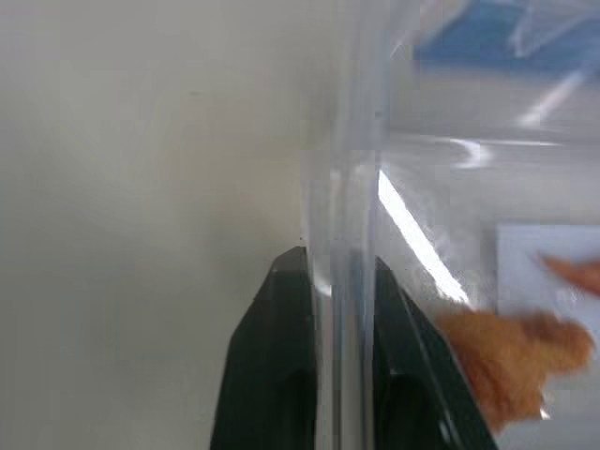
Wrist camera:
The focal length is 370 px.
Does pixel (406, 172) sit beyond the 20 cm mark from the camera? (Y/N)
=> N
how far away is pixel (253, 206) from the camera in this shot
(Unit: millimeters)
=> 115
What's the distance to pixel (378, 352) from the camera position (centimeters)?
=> 6.4
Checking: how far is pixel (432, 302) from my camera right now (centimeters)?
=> 12.0
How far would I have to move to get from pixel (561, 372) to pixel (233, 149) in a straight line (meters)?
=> 0.119
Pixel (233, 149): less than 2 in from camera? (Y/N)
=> N
